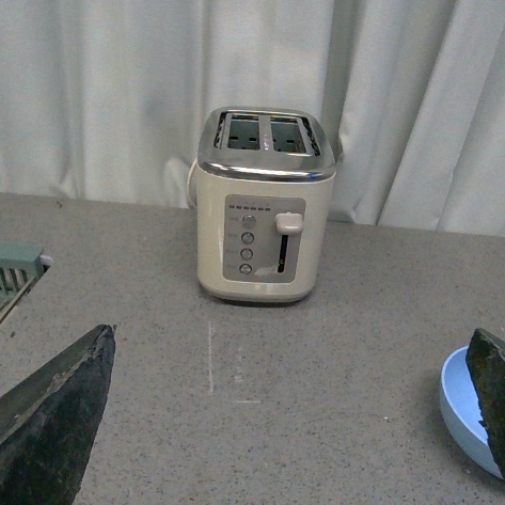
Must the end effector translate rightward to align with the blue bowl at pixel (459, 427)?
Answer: yes
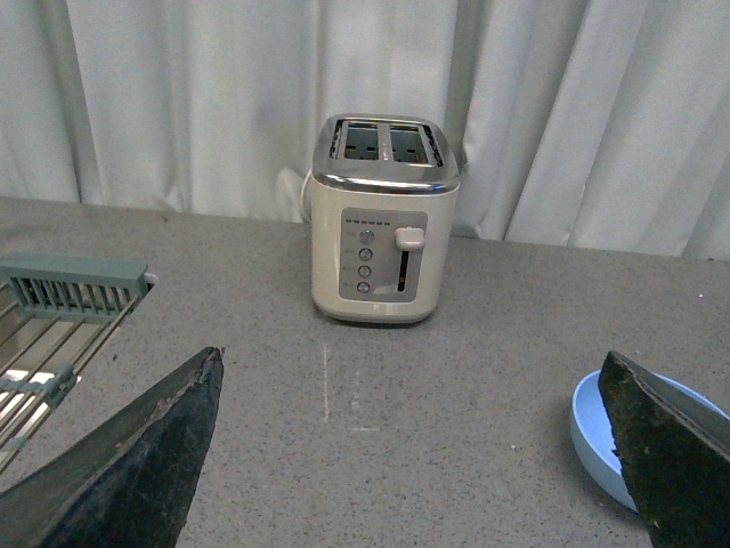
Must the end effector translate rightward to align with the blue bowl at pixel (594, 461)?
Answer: yes
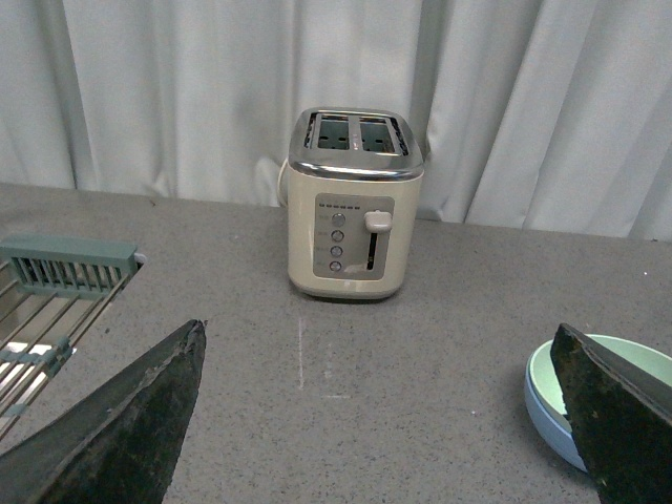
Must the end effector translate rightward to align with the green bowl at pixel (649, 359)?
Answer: yes
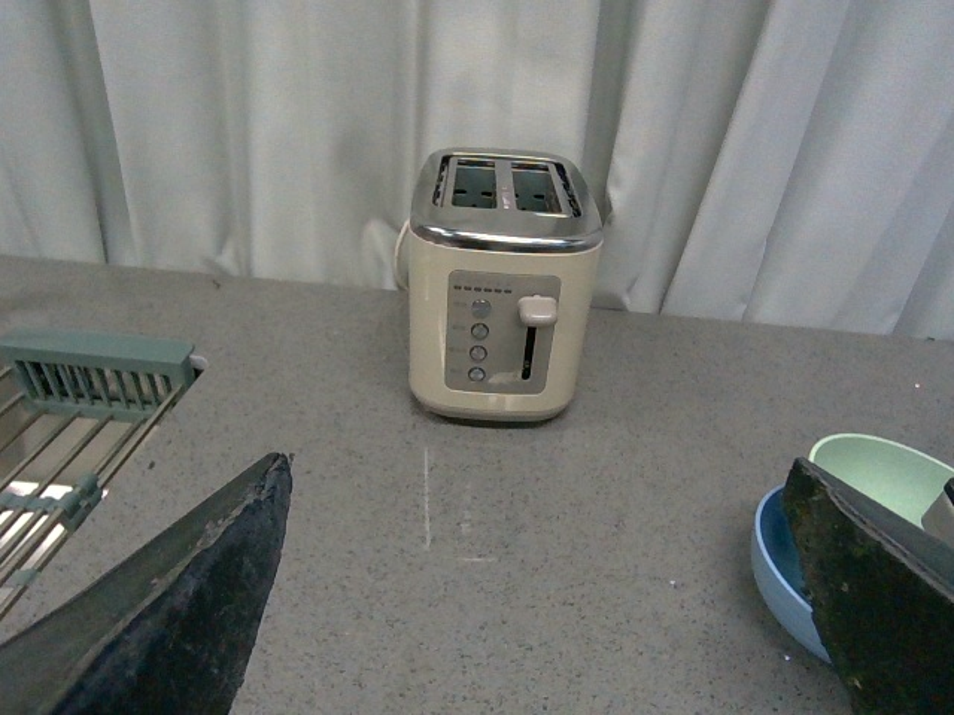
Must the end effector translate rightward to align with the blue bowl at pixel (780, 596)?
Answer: yes
